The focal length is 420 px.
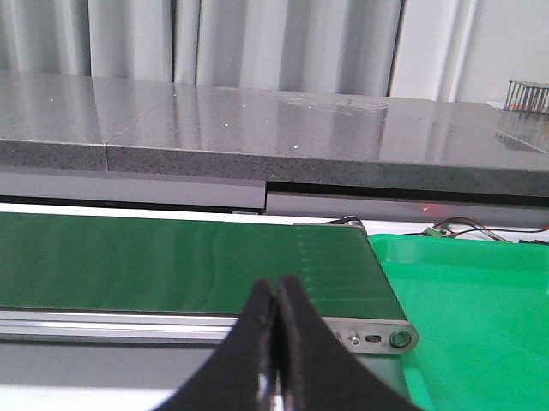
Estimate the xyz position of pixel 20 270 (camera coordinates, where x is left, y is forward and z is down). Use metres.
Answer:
(0.203, 0.343, 0.060)

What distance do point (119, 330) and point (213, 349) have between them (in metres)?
0.080

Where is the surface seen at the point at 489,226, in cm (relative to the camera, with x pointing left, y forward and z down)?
(-33.2, 65.0, 4.7)

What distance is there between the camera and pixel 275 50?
1164mm

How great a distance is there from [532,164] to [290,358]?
0.686 m

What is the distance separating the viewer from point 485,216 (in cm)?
64.6

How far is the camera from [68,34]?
1133 mm

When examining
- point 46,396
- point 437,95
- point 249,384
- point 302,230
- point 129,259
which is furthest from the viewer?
point 437,95

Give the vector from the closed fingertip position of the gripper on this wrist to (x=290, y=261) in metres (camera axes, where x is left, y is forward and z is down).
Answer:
(-0.014, 0.268, 0.028)

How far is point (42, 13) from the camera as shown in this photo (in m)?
1.125

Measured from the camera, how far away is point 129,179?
1.999 ft

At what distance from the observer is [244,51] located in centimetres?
121.5

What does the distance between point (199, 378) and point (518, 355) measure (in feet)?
1.348

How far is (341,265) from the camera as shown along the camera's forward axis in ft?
1.265

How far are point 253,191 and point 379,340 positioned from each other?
1.137ft

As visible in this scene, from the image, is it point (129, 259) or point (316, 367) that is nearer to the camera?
point (316, 367)

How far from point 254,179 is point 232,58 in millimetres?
713

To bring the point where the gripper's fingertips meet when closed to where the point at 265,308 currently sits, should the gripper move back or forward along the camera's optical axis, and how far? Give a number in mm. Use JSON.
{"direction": "back", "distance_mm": 23}

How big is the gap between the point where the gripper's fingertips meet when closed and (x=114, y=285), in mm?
253

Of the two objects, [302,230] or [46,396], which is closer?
[46,396]

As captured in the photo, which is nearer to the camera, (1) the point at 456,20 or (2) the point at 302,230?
(2) the point at 302,230

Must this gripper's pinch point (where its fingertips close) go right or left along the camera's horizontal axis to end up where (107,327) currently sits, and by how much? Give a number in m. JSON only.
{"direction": "left", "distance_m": 0.120}

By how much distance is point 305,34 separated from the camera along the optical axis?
119.3cm

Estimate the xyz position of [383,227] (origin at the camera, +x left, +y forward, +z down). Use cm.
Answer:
(-16.4, 62.2, 4.7)

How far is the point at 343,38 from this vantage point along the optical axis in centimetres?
114.2

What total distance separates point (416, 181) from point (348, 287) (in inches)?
12.27

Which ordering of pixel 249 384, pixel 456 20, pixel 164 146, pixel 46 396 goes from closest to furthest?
1. pixel 249 384
2. pixel 46 396
3. pixel 164 146
4. pixel 456 20
